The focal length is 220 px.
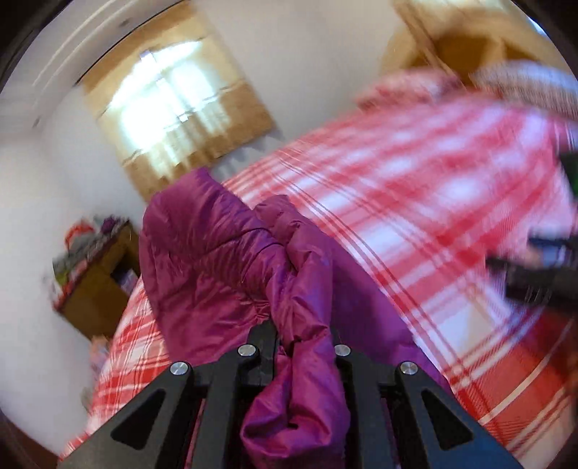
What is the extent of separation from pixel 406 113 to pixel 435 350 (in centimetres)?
85.3

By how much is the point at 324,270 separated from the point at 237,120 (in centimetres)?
213.6

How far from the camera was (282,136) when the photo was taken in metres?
2.000

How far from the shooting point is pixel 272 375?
0.226 feet

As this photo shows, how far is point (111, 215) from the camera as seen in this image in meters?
1.876

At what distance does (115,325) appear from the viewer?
3.987 feet

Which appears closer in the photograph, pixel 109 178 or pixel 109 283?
pixel 109 283

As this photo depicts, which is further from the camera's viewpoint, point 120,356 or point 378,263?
point 120,356

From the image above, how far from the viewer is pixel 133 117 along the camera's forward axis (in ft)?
4.849

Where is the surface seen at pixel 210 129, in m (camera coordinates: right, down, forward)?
(-0.750, -1.115, 1.768)

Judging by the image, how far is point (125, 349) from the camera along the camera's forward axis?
32.7cm

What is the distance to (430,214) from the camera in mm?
241

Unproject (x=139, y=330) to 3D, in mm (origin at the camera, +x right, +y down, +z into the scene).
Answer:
(-312, 168, 358)

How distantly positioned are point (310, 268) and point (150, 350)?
0.347 meters

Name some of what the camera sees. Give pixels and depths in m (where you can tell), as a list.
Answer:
- red plaid bedspread [415,201]: 0.274 m
- magenta puffer jacket [231,274]

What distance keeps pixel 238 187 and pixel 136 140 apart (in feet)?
5.609

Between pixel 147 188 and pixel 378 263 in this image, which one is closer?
pixel 378 263

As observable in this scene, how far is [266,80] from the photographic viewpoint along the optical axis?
1.675 meters
